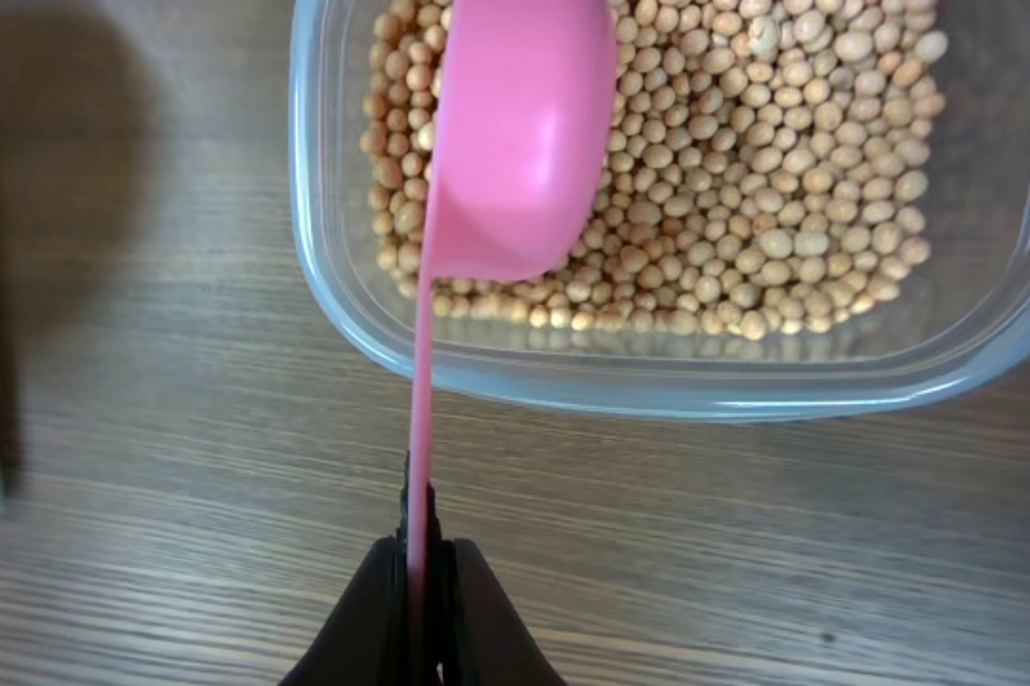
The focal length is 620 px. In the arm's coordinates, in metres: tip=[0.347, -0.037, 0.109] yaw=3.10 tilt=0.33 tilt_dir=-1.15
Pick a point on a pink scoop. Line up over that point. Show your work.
Pink scoop: pixel (529, 67)
Where the gripper would land: (481, 397)
Error right in the picture ~ 0.014 m
Error up in the picture ~ 0.083 m
Picture right, in the arm's axes = (cos(yaw), sin(yaw)) = (cos(3.10), sin(3.10)) = (-0.999, 0.042)
Picture up, in the arm's axes = (-sin(yaw), cos(yaw)) = (-0.042, -0.999)
Move = error right * picture right + error up * picture up = 0.014 * (-0.999, 0.042) + 0.083 * (-0.042, -0.999) = (-0.017, -0.082) m
Goal = tip + move = (0.347, -0.037) + (-0.017, -0.082) = (0.330, -0.119) m
Distance to move = sqrt((-0.017)**2 + (-0.082)**2) = 0.084 m
Lined up to begin with (within 0.02 m)? 0.084 >= 0.02, so no
